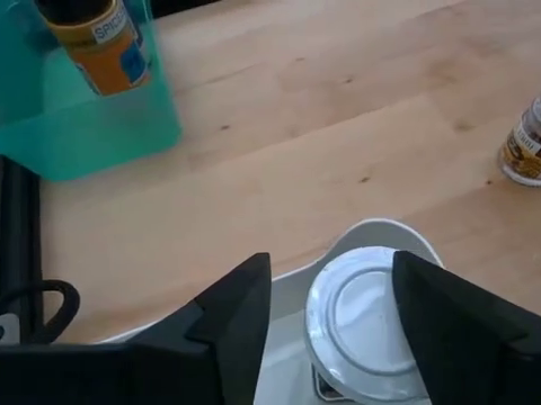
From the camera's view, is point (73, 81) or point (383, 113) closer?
point (383, 113)

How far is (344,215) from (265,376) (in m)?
0.112

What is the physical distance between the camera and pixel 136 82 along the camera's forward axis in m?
0.285

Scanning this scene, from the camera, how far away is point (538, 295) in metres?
0.211

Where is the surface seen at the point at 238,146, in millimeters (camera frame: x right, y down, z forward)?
(-24, -43, 282)

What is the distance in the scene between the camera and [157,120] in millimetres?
270

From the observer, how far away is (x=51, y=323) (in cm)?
21.0

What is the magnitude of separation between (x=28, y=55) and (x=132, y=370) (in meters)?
0.391

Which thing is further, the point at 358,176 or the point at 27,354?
the point at 358,176

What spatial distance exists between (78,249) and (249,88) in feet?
0.588

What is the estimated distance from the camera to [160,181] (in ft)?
0.893

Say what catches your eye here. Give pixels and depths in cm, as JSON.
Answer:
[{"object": "white-lidded jar", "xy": [366, 321], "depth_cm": 10.5}]

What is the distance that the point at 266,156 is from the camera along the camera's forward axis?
0.903 feet

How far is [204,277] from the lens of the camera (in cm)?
23.6

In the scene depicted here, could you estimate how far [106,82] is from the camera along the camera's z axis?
0.911 ft

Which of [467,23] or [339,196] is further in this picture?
[467,23]

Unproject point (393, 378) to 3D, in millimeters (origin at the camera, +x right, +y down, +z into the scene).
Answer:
(32, 46, 93)

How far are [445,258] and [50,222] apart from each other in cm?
27.0
